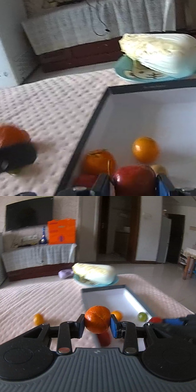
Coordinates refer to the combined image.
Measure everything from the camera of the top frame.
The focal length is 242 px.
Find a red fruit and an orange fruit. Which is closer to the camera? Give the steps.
Red fruit: at (134, 188), depth: about 12.4 cm
Orange fruit: at (145, 149), depth: about 28.2 cm
Compare the depths: 12.4 < 28.2
Closer: red fruit
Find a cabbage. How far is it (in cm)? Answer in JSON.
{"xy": [162, 55], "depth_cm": 43.4}
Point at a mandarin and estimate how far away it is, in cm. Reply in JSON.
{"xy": [99, 162], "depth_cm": 27.4}
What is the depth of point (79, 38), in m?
1.789
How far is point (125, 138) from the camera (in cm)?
34.5
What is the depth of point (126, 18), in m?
1.661
